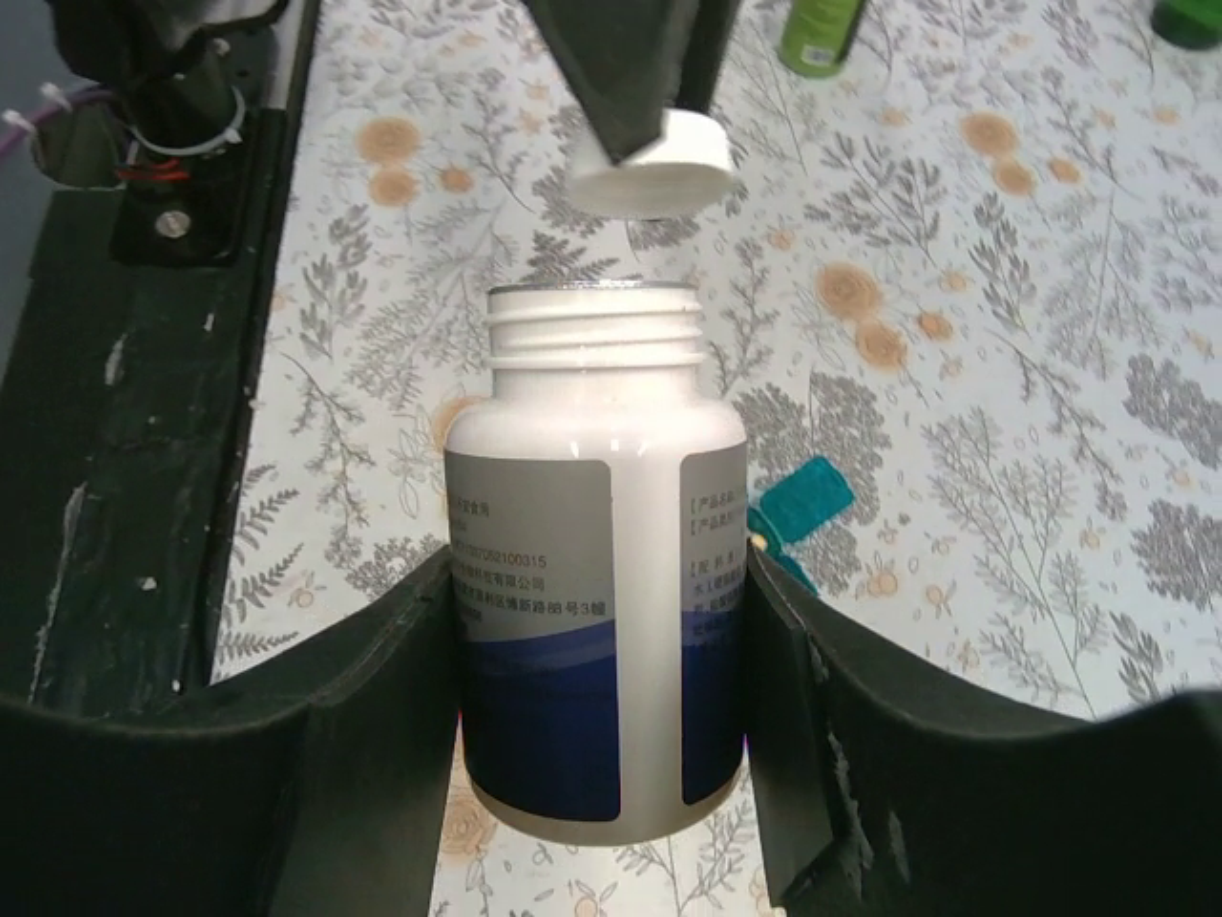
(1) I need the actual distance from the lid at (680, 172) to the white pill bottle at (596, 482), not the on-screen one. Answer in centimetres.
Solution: I'd say 9.8 centimetres.
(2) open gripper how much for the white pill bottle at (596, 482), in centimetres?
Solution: The white pill bottle at (596, 482): about 4.5 centimetres.
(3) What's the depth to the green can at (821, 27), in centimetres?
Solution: It's 48.8 centimetres away.
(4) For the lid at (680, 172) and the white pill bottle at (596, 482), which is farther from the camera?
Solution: The lid is more distant.
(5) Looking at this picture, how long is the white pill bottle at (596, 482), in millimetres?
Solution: It comes to about 84 millimetres.
